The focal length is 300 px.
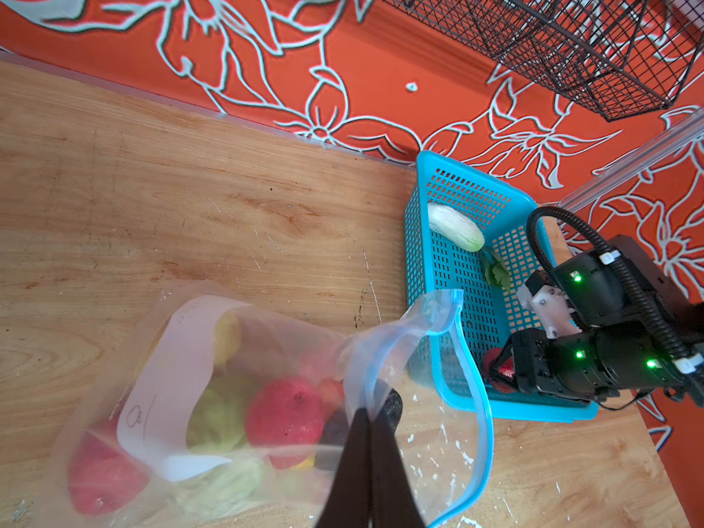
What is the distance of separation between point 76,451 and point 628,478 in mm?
749

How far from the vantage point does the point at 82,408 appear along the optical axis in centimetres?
28.3

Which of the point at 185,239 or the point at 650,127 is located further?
the point at 650,127

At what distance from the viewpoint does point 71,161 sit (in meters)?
0.36

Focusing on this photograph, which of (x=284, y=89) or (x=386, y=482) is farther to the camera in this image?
(x=284, y=89)

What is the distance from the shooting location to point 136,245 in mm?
353

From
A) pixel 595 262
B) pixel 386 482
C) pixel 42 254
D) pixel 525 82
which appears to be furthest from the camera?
pixel 525 82

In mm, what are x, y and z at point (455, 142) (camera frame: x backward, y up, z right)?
(-584, 231, 212)

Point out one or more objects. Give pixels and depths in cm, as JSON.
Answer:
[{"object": "radish", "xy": [455, 225], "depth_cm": 51.2}]

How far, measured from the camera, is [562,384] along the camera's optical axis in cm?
32.3

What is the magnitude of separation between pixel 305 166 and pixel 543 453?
56.1cm

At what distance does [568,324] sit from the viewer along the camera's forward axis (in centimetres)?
34.1

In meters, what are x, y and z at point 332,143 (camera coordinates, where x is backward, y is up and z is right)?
(-0.564, 0.218, -0.036)

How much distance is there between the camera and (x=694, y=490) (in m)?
0.54

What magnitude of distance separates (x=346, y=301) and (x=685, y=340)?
1.101 ft

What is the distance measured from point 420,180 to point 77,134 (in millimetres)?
444

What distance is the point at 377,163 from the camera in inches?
22.38

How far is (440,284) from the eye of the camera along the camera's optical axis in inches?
19.74
